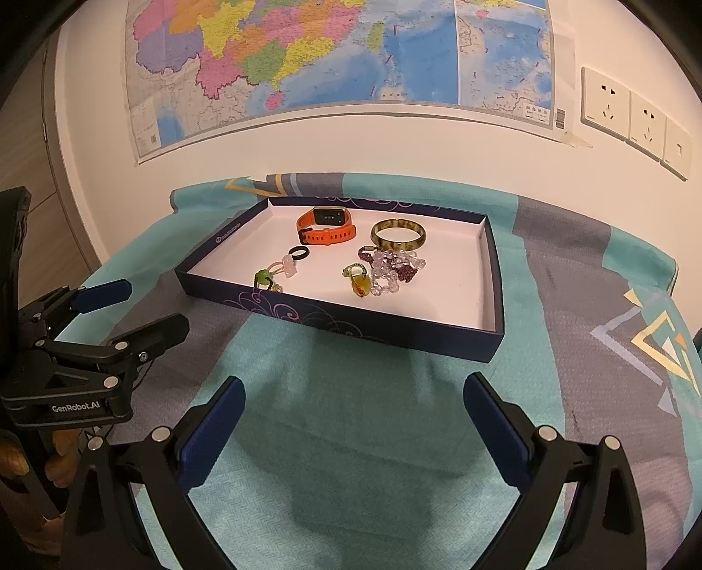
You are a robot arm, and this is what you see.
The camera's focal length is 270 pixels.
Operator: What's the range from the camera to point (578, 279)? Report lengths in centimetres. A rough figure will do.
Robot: 22 centimeters
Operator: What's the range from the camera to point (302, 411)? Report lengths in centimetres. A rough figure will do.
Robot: 15 centimeters
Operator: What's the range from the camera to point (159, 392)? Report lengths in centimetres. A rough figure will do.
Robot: 16 centimeters
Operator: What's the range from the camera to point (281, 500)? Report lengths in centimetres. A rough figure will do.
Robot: 11 centimeters
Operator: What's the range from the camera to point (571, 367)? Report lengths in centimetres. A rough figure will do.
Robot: 15 centimeters
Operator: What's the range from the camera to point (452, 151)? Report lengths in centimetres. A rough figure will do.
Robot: 31 centimeters
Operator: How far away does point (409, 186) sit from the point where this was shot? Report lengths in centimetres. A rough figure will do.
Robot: 34 centimeters
